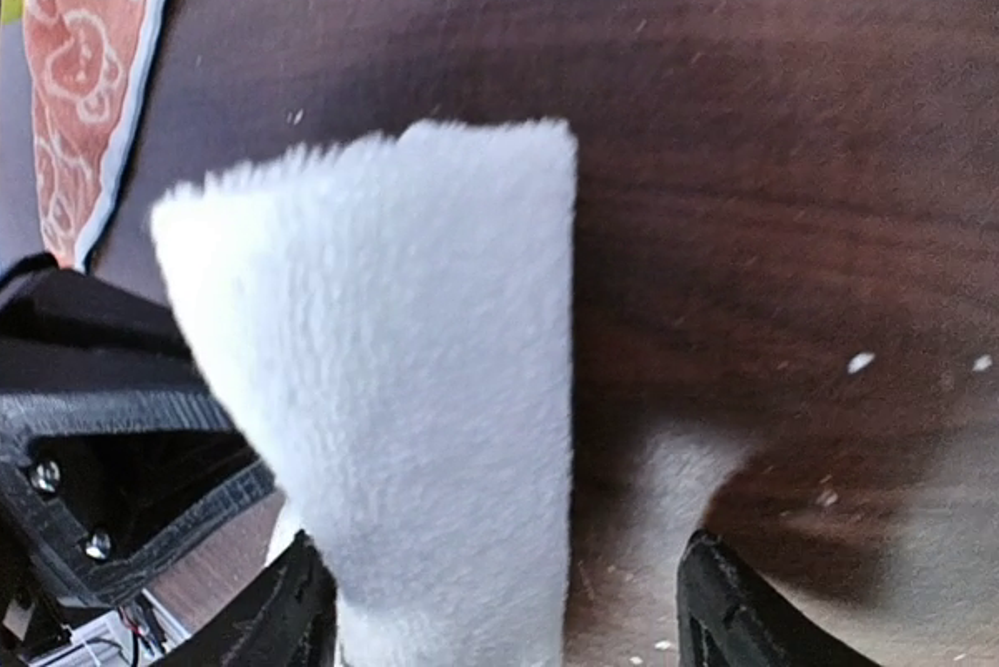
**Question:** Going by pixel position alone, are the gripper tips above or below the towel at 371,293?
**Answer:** below

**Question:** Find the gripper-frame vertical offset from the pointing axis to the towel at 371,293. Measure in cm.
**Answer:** 5.2 cm up

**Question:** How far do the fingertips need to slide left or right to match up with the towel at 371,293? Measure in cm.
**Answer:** 1.9 cm left

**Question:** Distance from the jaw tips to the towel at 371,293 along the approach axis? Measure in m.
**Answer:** 0.006 m

